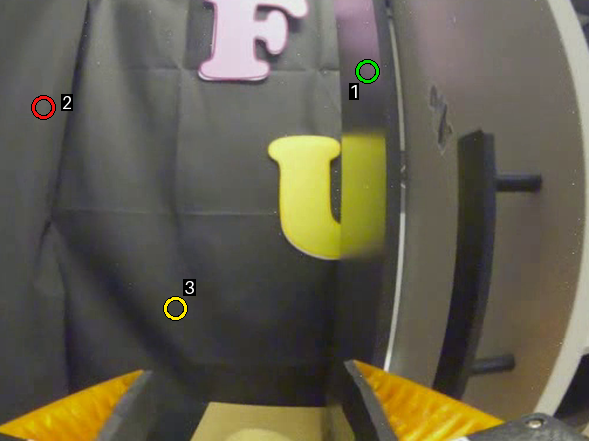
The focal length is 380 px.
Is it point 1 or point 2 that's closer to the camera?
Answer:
point 1
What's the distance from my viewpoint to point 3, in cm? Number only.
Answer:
81
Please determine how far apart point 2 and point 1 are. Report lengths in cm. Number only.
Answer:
74
